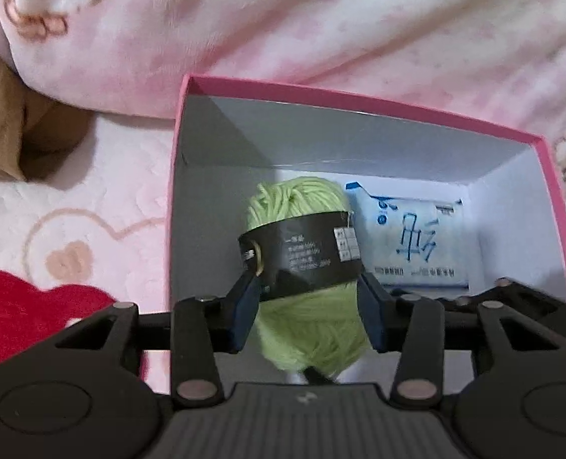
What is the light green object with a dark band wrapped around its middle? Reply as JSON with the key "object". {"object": "ball of yarn"}
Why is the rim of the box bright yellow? The rim of the box isn't yellow; it's pink.
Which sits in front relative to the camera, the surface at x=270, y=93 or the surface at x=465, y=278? surface at x=270, y=93
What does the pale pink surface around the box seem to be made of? It seems to be made of soft fabric, like a blanket.
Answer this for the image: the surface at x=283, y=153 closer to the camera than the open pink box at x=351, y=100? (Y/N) N
